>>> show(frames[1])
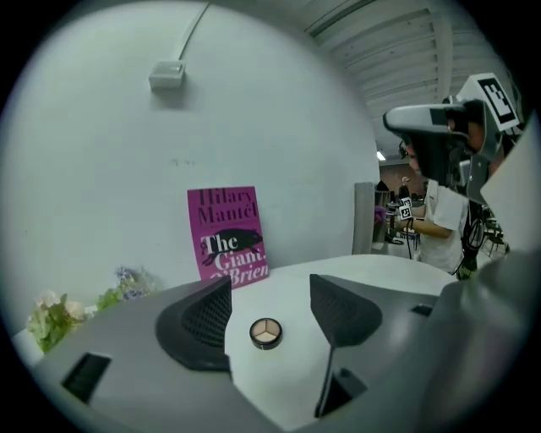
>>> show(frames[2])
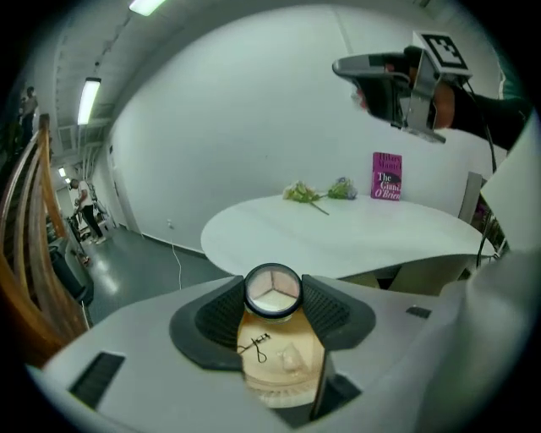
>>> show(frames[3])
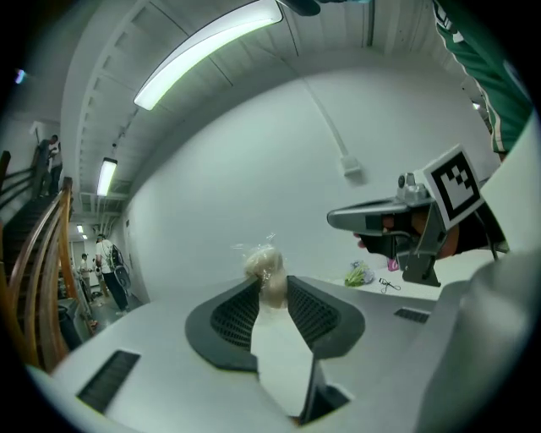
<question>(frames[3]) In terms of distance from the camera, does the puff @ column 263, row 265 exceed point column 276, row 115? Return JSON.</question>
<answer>{"value": false}</answer>
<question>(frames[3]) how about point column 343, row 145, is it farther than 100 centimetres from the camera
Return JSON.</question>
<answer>{"value": false}</answer>
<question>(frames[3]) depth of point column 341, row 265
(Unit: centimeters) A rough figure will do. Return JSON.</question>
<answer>{"value_cm": 60}</answer>
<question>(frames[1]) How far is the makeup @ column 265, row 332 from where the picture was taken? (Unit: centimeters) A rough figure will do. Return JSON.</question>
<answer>{"value_cm": 16}</answer>
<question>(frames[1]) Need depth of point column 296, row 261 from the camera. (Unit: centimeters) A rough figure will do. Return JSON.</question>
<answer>{"value_cm": 50}</answer>
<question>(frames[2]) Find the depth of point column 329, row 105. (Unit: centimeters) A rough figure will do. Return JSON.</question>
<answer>{"value_cm": 50}</answer>
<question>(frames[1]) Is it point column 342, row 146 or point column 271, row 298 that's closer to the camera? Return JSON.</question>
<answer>{"value": "point column 271, row 298"}</answer>
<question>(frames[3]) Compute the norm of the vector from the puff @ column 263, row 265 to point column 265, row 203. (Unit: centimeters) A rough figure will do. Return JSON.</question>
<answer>{"value_cm": 67}</answer>
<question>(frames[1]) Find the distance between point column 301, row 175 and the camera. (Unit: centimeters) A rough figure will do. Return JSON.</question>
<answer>{"value_cm": 48}</answer>
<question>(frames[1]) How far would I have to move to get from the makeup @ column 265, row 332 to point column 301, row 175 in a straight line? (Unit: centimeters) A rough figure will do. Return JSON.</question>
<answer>{"value_cm": 48}</answer>
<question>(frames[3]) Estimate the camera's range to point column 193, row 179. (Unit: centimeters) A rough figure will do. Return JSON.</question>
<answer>{"value_cm": 100}</answer>
